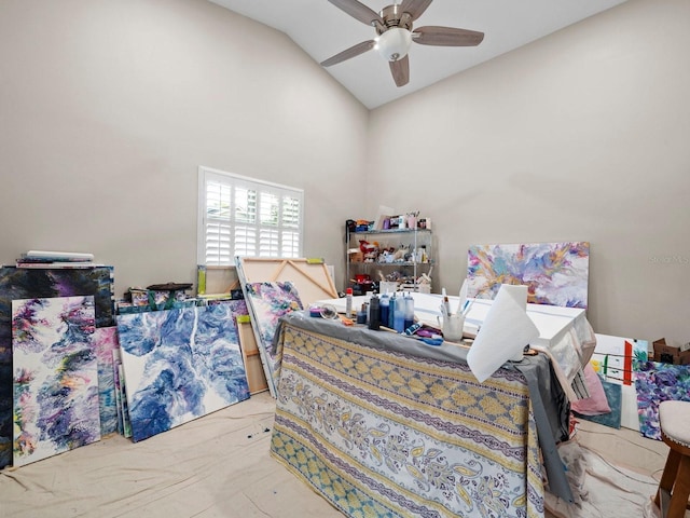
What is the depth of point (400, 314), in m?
1.49
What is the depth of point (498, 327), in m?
1.03
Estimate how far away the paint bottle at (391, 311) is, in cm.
151.2
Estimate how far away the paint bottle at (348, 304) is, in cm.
179.0
